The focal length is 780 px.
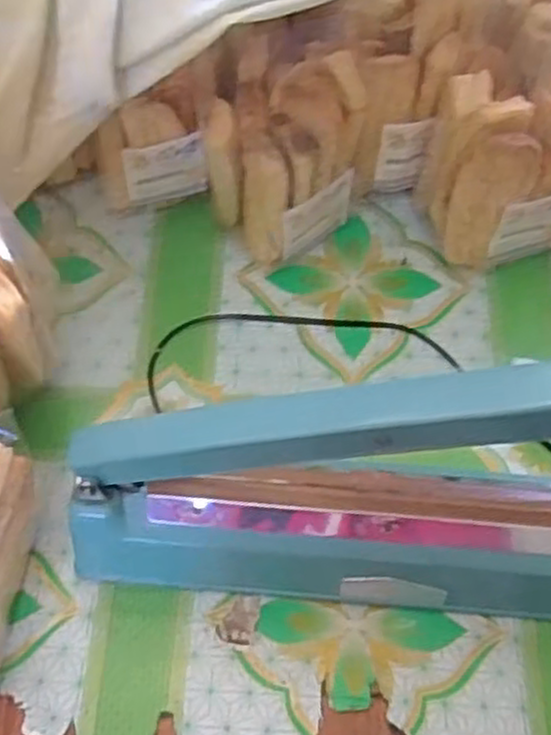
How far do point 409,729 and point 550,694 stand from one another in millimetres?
97

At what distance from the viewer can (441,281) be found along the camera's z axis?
670 millimetres

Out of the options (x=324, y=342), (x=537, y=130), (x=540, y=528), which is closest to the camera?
(x=540, y=528)

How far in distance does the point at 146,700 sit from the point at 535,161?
45.4 cm

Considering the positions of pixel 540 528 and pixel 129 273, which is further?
pixel 129 273

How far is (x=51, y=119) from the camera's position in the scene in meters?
0.518

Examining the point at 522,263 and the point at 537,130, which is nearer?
the point at 537,130

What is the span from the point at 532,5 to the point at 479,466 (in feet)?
1.203

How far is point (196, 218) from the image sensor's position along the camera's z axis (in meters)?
0.701

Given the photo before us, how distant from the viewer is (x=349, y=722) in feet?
1.552

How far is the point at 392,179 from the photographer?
686mm

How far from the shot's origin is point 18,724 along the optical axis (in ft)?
1.559

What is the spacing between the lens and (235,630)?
1.658ft

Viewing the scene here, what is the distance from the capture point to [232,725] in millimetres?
472

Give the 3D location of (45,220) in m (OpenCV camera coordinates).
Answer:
(-0.203, -0.126, 0.704)

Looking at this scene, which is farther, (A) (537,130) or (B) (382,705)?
(A) (537,130)

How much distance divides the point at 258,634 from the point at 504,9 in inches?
19.90

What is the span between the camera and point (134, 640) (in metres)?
0.503

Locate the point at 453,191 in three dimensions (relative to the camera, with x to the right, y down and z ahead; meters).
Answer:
(0.138, -0.133, 0.618)

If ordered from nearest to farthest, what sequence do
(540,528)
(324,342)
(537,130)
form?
(540,528)
(537,130)
(324,342)

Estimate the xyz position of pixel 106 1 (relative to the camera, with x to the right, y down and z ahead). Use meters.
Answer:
(-0.101, -0.215, 0.489)

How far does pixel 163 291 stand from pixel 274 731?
0.365m

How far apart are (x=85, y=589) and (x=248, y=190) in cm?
32.4
